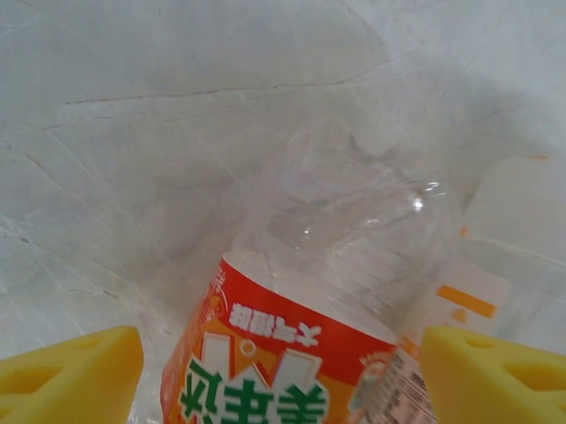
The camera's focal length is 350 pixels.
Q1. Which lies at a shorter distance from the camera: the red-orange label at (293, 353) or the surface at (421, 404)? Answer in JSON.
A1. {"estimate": "red-orange label at (293, 353)"}

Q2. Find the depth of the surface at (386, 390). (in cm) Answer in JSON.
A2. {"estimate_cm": 11.8}

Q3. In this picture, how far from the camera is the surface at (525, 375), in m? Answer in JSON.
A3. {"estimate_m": 0.070}

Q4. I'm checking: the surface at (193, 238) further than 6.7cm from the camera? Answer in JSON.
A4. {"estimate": true}

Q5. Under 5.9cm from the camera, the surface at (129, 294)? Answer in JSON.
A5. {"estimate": false}

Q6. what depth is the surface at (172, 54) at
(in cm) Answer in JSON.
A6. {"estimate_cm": 11.9}

